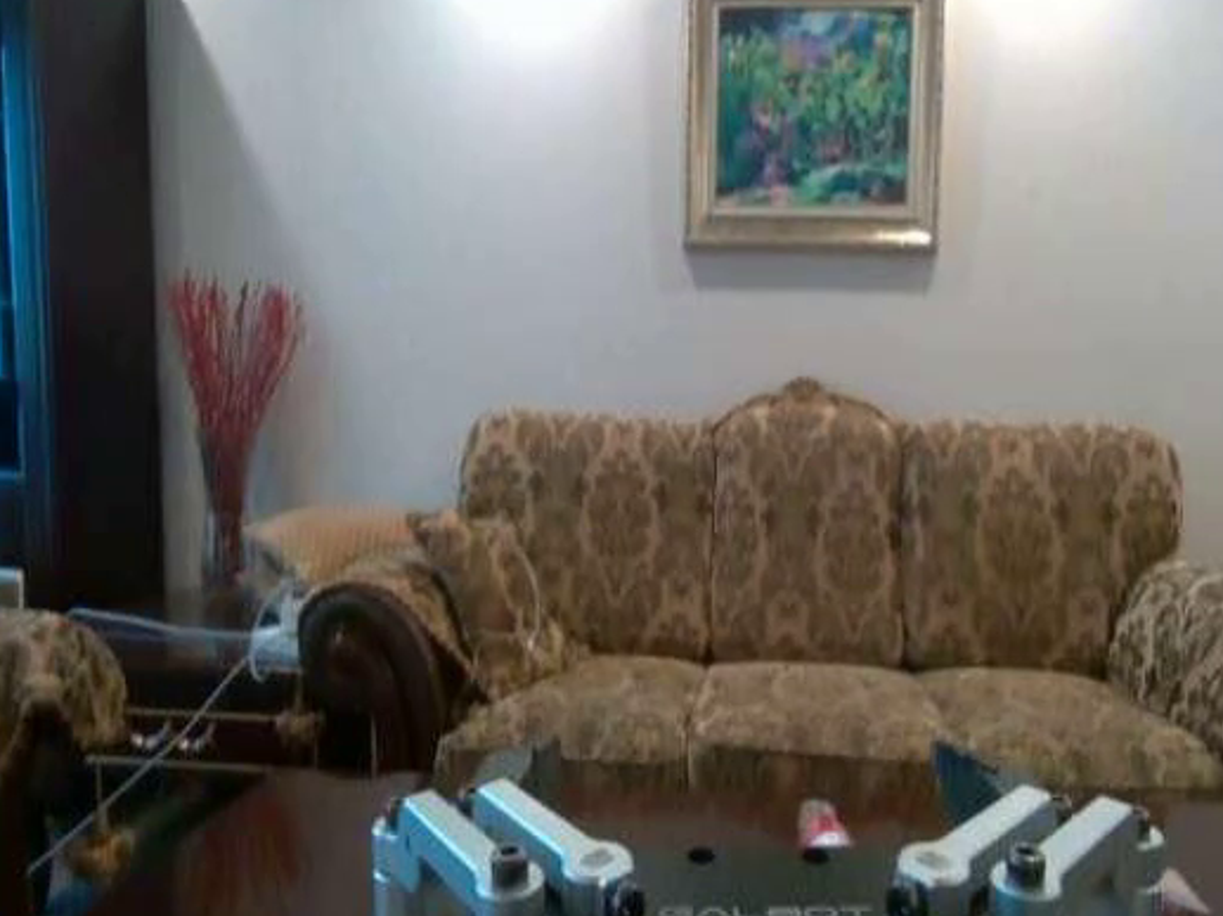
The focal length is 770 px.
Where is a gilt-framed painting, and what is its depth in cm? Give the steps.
Pixel: (812, 107)
Edge pixels: (687, 105), (943, 107)
Size in pixels = sqrt((943 - 687)**2 + (107 - 105)**2) = 256 px
Actual size ~ 79.8 cm
Distance from the camera = focal length * actual size / size in pixels = 770 * 79.8 / 256 = 240.0 cm
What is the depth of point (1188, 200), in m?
2.352
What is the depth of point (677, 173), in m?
2.472
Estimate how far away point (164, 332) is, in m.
2.586
